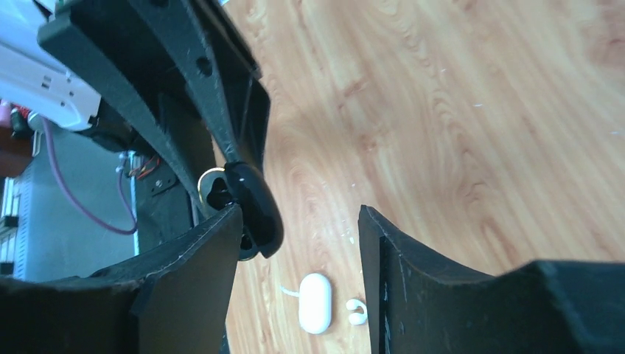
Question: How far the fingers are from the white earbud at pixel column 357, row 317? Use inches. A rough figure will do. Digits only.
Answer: 10

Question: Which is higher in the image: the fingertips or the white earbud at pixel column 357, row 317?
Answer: the fingertips

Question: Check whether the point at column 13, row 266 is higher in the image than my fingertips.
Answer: no

